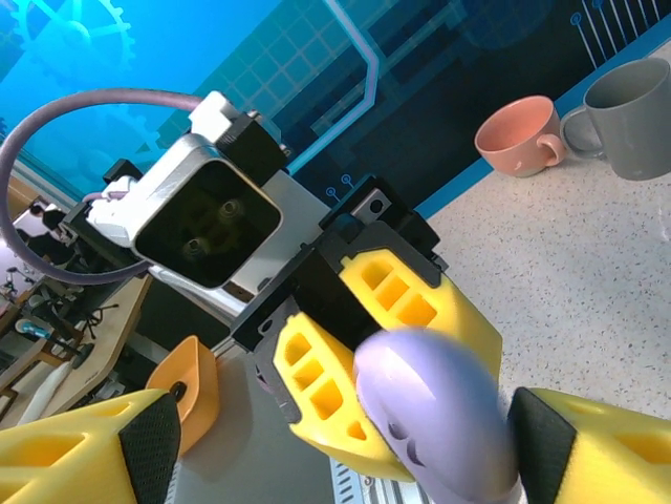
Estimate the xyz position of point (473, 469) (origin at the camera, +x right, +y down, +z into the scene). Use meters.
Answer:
(0.029, 0.045, 0.085)

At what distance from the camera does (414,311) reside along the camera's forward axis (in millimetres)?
130

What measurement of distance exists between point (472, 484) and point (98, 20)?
0.737 metres

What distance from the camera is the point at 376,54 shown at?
648mm

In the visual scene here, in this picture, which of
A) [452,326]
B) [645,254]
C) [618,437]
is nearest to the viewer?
[618,437]

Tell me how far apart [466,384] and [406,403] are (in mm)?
14

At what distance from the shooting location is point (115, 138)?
0.699m

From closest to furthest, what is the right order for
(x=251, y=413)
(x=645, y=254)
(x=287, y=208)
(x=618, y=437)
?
(x=618, y=437), (x=287, y=208), (x=645, y=254), (x=251, y=413)

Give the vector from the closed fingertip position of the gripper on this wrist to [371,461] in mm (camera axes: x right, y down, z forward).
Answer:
(8, 21, 19)

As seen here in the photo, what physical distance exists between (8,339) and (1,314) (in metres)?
0.289

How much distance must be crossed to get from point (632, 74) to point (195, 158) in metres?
0.535

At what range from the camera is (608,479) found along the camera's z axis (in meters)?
0.060

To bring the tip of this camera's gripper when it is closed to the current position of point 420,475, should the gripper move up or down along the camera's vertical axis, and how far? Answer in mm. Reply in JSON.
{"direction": "down", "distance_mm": 18}

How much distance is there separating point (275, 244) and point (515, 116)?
23.45 inches

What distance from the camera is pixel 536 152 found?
57.2 cm

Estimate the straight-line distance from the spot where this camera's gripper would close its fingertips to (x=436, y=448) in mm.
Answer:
22

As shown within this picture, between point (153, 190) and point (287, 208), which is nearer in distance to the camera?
point (153, 190)

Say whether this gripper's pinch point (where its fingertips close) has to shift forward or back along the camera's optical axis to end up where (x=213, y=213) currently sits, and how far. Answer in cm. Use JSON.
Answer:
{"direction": "forward", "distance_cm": 4.5}

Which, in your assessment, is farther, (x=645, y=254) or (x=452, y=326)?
(x=645, y=254)

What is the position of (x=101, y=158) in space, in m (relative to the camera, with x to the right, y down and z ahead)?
(-0.415, -0.173, 0.716)

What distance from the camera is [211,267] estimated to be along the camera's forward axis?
14.9 cm

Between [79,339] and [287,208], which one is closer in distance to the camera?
[287,208]

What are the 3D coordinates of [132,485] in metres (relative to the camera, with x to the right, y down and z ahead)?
(-0.037, 0.042, 0.074)

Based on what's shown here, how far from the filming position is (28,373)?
2.047 metres

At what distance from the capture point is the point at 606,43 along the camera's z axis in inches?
26.86

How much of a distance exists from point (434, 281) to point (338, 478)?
0.465 metres

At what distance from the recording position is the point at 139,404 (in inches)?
3.14
